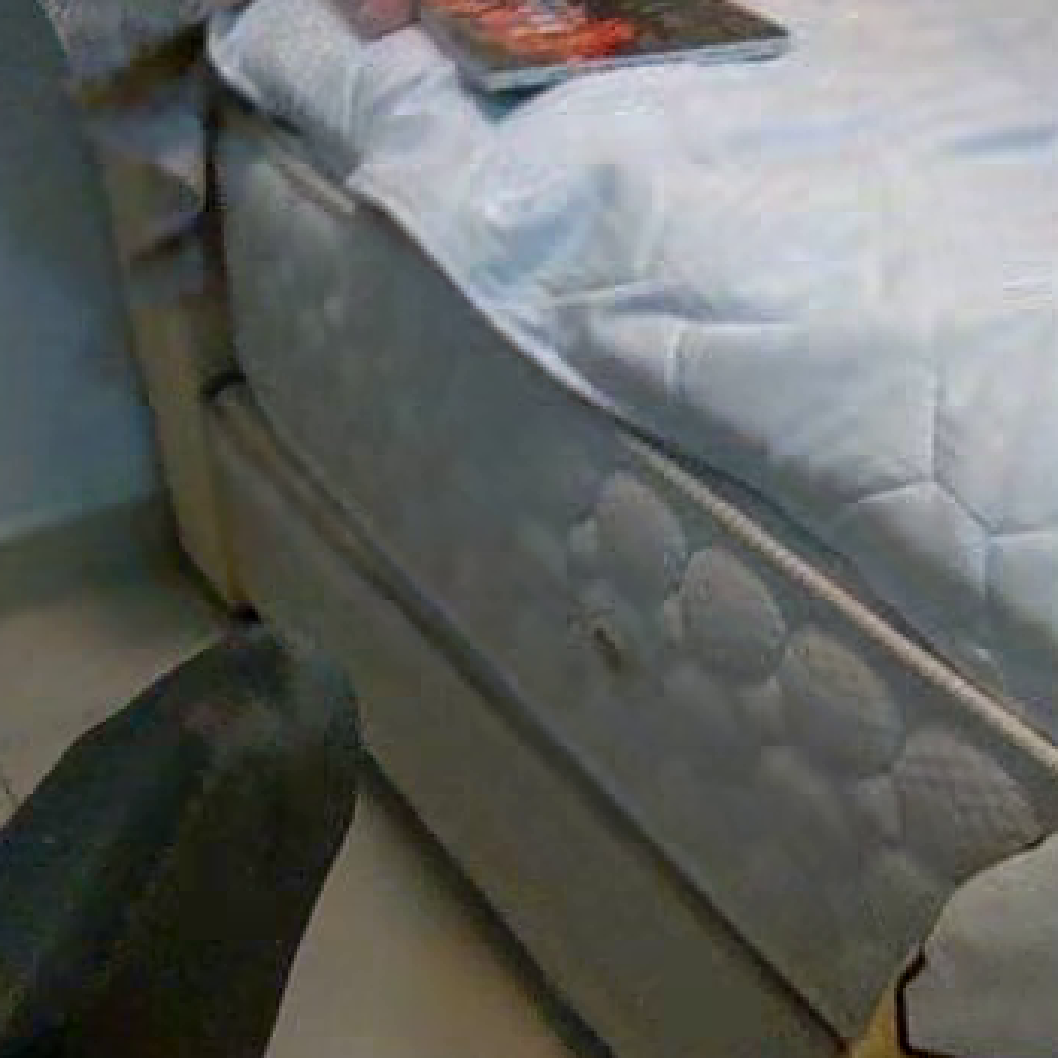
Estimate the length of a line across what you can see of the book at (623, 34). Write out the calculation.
Actual span ≈ 22.3 cm
Endpoints: (438, 42), (784, 28)
Apparent span = sqrt((784 - 438)^2 + (42 - 28)^2) = 346 px
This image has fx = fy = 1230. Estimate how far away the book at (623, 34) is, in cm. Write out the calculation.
Distance = focal length * actual span / apparent span = 1230 * 22.3 / 346 = 79.3 cm
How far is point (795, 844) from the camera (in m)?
0.55
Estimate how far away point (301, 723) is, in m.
0.09
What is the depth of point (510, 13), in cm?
77.5
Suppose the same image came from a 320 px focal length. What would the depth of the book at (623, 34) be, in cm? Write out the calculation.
Distance = focal length * actual span / apparent span = 320 * 22.3 / 346 = 20.6 cm
